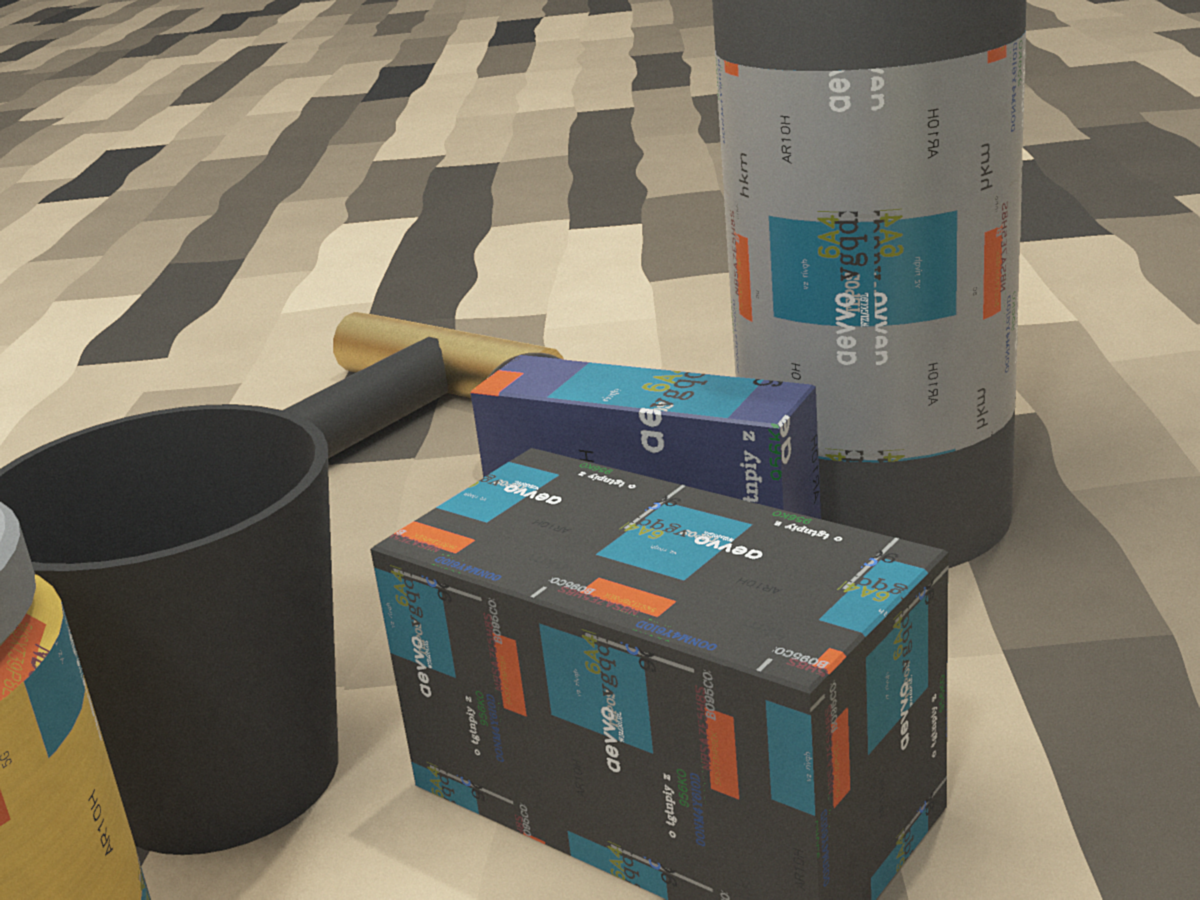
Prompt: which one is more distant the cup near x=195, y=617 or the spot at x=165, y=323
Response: spot at x=165, y=323

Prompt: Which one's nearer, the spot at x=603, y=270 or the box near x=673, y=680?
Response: box near x=673, y=680

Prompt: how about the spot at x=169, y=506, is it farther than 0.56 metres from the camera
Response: No

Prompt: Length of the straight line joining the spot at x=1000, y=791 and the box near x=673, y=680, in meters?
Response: 0.105

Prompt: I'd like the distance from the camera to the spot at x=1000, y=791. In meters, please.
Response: 0.349

